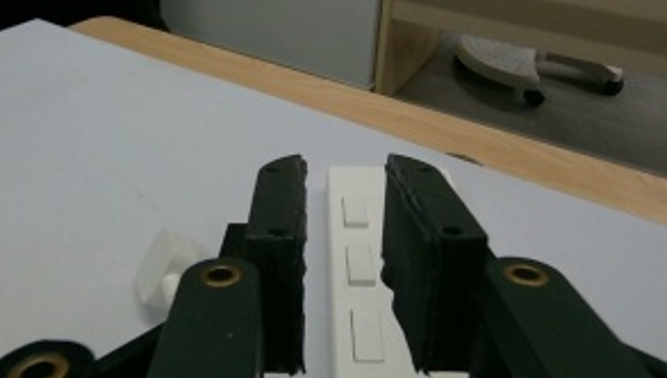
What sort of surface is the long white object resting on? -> A pale, flat tabletop
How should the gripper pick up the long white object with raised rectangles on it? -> Grip it gently by its sides
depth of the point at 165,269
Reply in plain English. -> I'd estimate 25.3 cm.
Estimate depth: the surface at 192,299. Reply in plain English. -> 6.5 cm, roughly.
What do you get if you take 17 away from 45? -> 28
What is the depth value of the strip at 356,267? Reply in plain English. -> The depth is 27.3 cm.
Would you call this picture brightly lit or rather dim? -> Rather dim
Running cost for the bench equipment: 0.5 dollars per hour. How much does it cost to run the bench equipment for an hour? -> It costs 0.5 dollars per hour.
